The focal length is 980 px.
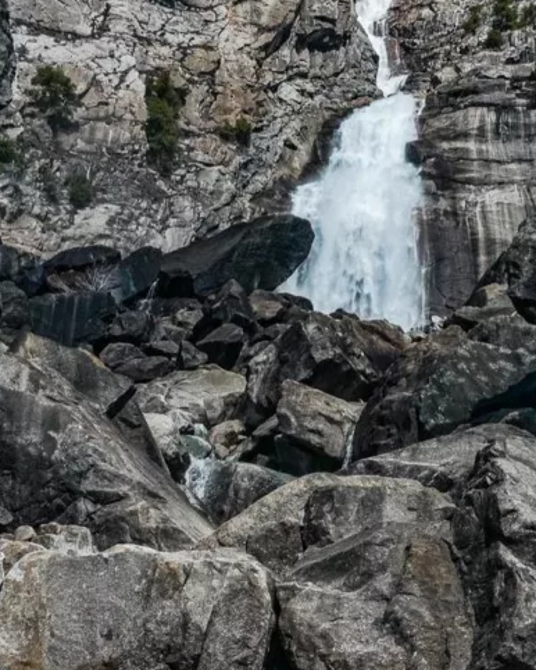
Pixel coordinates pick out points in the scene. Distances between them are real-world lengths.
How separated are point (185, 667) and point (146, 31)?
3846 centimetres

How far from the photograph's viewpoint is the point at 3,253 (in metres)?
30.2

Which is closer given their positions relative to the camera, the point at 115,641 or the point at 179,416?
the point at 115,641

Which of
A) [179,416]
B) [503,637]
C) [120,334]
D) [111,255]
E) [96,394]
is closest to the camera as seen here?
[503,637]

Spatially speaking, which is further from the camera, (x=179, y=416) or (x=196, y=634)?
(x=179, y=416)

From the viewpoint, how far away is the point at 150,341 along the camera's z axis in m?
25.3

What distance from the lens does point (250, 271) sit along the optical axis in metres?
34.1

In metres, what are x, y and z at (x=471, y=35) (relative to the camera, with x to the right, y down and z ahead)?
(11.62, -17.15, 53.88)

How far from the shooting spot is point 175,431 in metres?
20.1

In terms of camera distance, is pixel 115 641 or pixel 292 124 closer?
pixel 115 641

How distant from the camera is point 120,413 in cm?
1597

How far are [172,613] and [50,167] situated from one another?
33149 mm

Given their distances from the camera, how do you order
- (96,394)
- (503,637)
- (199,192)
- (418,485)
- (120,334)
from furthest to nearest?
(199,192) → (120,334) → (96,394) → (418,485) → (503,637)

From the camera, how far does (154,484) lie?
13.1 m

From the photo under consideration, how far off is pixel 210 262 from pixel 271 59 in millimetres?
14497

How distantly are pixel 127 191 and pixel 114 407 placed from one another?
24378mm

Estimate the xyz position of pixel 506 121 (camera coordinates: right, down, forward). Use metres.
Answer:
(9.73, -8.70, 38.71)

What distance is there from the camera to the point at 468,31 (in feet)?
179

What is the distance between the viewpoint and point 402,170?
39.5 metres

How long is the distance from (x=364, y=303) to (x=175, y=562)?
28.0 metres

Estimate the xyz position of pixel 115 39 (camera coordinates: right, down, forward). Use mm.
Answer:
(-6454, -12491, 41116)

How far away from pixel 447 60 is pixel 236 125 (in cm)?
1564

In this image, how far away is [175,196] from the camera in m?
39.9
